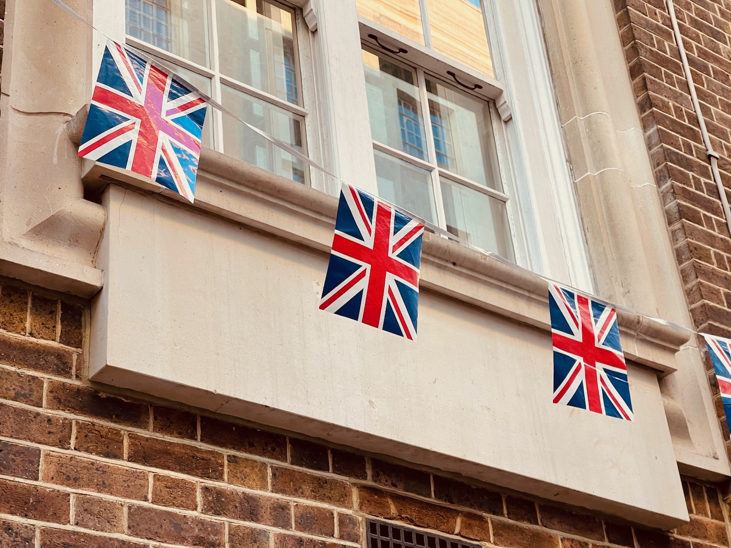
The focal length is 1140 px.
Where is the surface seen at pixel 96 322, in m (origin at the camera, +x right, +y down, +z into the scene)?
(-0.78, 0.14, 3.31)

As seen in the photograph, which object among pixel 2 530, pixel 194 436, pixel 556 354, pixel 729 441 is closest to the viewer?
pixel 2 530

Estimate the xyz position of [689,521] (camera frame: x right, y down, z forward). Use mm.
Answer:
(1312, 1005, 4625)

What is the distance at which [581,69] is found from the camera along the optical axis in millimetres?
5723

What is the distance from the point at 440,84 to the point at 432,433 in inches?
84.5

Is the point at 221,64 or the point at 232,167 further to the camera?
the point at 221,64

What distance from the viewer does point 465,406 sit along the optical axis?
158 inches

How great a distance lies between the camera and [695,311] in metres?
5.27

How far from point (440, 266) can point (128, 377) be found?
1413 millimetres

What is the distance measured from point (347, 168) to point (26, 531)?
6.72 ft

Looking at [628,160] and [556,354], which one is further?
[628,160]

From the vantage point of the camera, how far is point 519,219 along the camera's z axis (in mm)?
5289

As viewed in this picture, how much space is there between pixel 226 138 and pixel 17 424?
1570 mm

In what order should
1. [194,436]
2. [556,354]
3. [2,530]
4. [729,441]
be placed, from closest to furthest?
1. [2,530]
2. [194,436]
3. [556,354]
4. [729,441]

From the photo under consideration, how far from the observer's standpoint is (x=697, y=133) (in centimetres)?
589

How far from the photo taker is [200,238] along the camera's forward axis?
3596mm

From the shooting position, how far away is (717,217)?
5676mm

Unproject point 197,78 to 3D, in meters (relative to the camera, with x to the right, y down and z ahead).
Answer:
(-0.64, -0.75, 4.37)

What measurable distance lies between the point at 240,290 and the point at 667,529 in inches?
82.4

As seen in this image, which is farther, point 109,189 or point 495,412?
point 495,412

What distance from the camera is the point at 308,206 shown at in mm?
3867

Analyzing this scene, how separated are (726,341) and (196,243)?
245 centimetres

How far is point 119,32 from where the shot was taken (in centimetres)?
403
